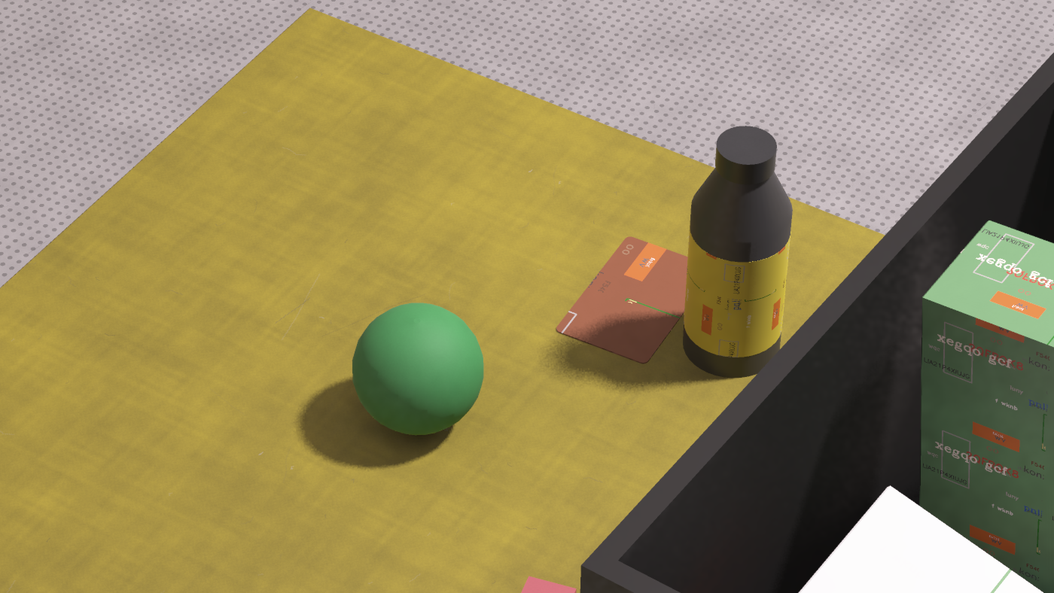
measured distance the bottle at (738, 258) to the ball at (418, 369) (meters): 0.17
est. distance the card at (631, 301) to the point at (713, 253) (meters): 0.10
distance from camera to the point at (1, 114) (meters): 2.96
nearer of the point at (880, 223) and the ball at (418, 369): ball at (418, 369)
